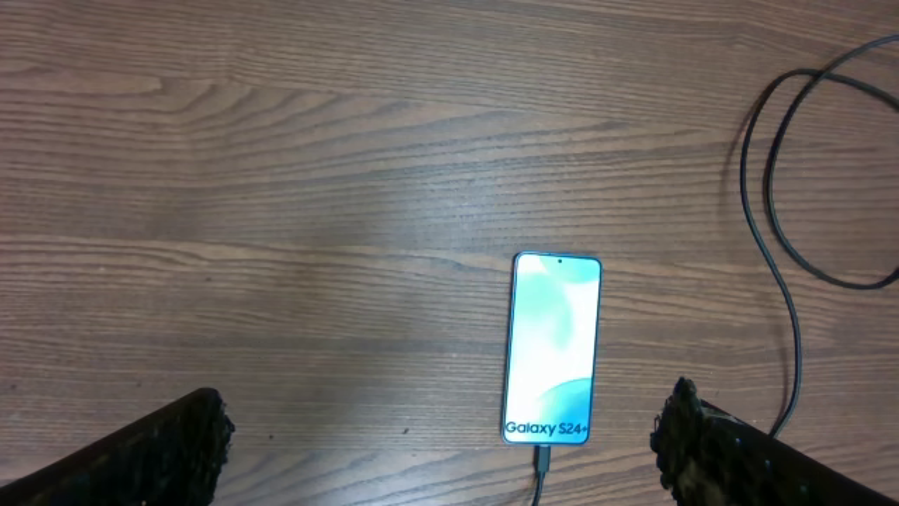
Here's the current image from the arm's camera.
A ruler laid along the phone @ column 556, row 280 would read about 156 mm.
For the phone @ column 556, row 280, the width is 73 mm.
